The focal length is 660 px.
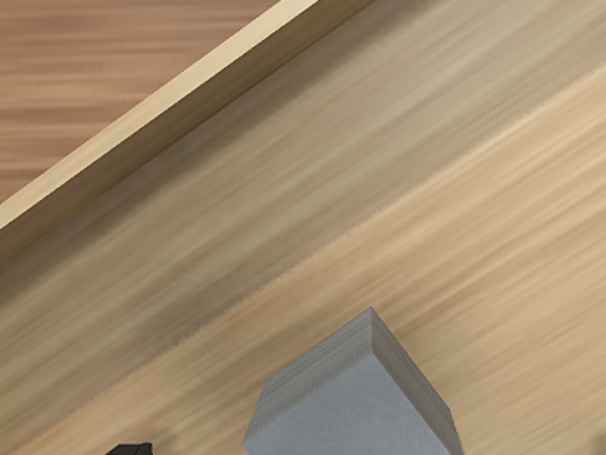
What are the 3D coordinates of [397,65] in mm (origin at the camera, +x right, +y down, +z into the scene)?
(21, -35, 144)

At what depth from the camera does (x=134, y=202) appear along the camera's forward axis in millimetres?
154

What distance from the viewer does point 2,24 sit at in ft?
0.503

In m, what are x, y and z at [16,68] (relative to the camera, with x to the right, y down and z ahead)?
(-0.066, -0.037, 0.155)

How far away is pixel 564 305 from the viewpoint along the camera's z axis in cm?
14.9

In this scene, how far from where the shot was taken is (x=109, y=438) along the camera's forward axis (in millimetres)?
164

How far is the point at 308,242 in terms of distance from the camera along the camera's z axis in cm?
15.2

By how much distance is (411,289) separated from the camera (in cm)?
15.1

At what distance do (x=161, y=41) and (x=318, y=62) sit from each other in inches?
1.43

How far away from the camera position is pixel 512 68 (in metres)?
0.141

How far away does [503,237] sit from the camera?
14.8 centimetres
